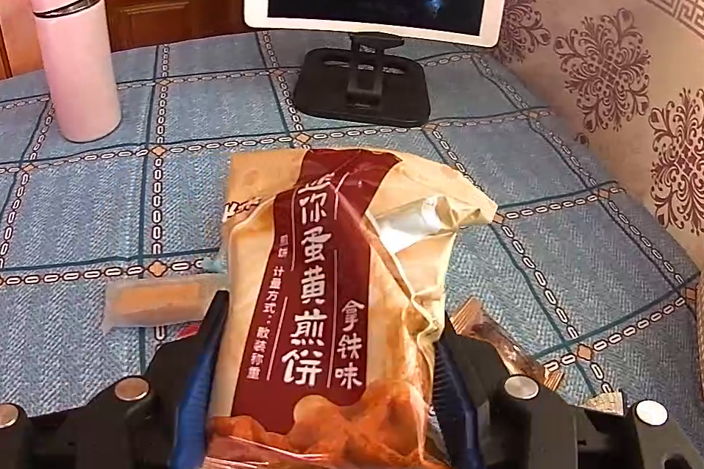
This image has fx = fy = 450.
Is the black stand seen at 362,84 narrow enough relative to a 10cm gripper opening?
Yes.
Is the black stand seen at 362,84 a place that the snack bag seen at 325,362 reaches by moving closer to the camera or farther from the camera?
Farther.
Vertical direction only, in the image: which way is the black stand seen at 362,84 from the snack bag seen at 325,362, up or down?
Up.
